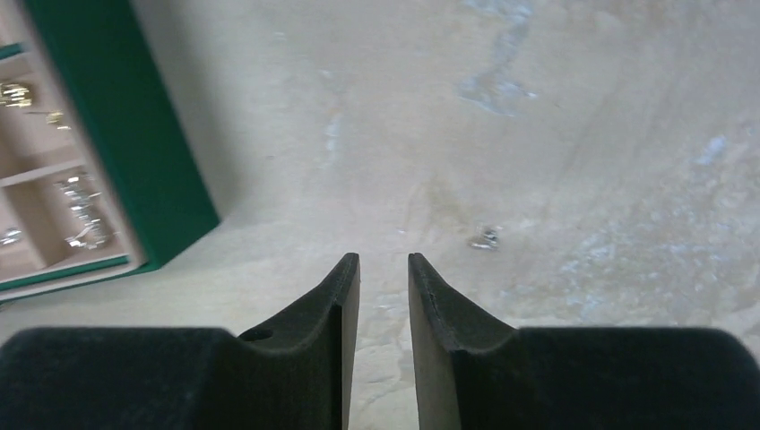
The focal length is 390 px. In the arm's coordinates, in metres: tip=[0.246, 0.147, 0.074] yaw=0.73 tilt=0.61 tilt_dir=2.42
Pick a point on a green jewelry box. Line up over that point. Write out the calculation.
Green jewelry box: pixel (99, 134)
Going straight down, the gripper lands at: (394, 214)
Gap right in the picture ≈ -0.112 m
Gap up in the picture ≈ 0.048 m
Picture right, in the arm's axes = (cos(yaw), sin(yaw)) = (cos(0.73), sin(0.73)) = (0.745, 0.667)
Picture up, in the arm's axes = (-sin(yaw), cos(yaw)) = (-0.667, 0.745)
Move = gap right · picture right + gap up · picture up = -0.112 · (0.745, 0.667) + 0.048 · (-0.667, 0.745) = (-0.115, -0.039) m
New position = tip + move = (0.246, 0.147) + (-0.115, -0.039) = (0.131, 0.108) m
Length of the move = √((-0.115)² + (-0.039)²) = 0.121 m
Lined up to begin with (within 0.02 m)? 0.121 ≥ 0.02, so no
